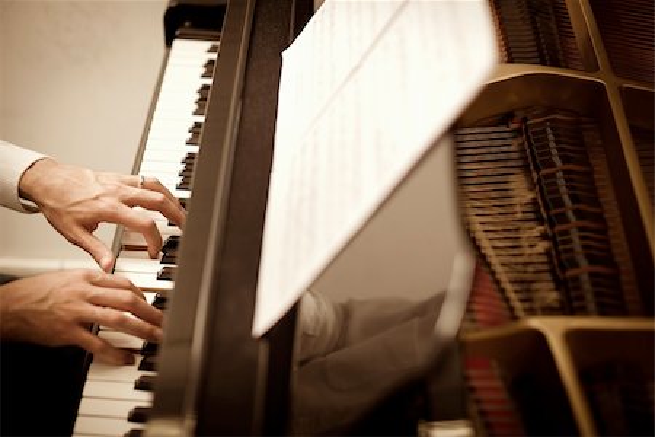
Work out how far the white piano key seen at 108,407 is from the camera's viewpoint. Roughly is fine.
Answer:
Somewhere near 1.6 metres.
